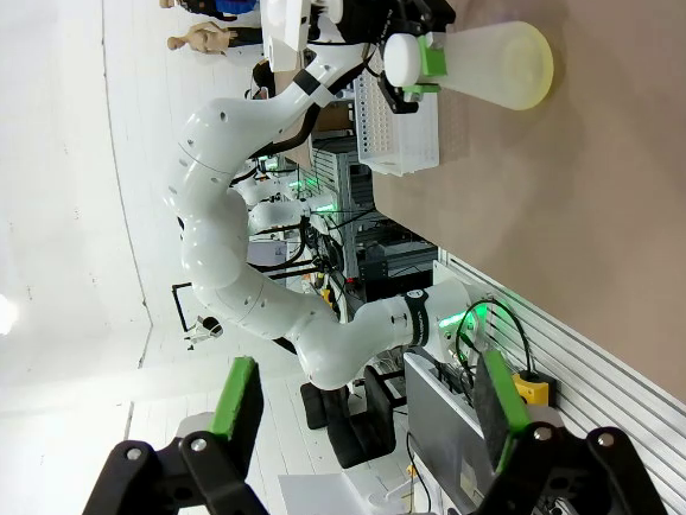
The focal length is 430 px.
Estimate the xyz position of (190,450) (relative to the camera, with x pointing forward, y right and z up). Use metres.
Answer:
(0.105, -0.042, -0.053)

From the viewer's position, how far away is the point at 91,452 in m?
2.36

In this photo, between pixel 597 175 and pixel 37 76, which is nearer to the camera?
pixel 597 175

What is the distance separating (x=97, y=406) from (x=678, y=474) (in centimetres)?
341.7

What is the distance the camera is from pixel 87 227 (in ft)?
10.91

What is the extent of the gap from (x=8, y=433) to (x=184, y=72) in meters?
3.25

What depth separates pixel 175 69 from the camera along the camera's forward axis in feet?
10.47

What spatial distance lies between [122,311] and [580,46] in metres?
4.06

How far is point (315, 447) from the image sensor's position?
2.54m

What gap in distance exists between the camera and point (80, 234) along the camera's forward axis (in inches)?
130.56

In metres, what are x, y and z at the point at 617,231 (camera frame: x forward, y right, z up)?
(0.367, 0.272, 0.025)

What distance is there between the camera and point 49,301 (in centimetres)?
336.1

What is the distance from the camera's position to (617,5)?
0.962 feet

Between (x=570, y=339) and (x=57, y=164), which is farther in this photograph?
(x=57, y=164)

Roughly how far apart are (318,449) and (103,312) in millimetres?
2414

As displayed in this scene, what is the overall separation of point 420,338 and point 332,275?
1.23 meters

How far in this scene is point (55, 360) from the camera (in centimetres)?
325.7

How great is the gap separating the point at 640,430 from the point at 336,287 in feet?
5.40

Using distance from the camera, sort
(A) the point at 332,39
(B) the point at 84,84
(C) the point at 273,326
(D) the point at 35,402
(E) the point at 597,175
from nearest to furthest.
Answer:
(E) the point at 597,175, (A) the point at 332,39, (C) the point at 273,326, (D) the point at 35,402, (B) the point at 84,84

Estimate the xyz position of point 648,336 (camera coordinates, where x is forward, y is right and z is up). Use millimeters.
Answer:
(341, 297, -78)

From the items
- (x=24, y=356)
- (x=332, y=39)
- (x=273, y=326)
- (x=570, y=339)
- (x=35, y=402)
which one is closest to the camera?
(x=332, y=39)

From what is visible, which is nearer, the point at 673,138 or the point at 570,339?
the point at 673,138

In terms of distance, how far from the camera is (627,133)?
33.1cm
